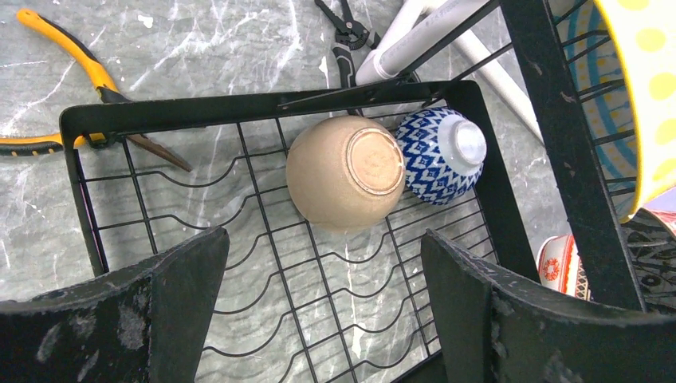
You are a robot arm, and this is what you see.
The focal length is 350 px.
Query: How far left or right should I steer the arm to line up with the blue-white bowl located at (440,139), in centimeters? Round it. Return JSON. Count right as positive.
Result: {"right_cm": 11}
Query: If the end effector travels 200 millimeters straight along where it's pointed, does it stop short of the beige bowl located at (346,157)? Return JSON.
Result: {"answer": false}
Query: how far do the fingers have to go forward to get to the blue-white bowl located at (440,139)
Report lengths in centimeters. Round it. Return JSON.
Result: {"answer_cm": 19}
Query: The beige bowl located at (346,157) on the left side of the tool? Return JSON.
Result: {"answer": false}
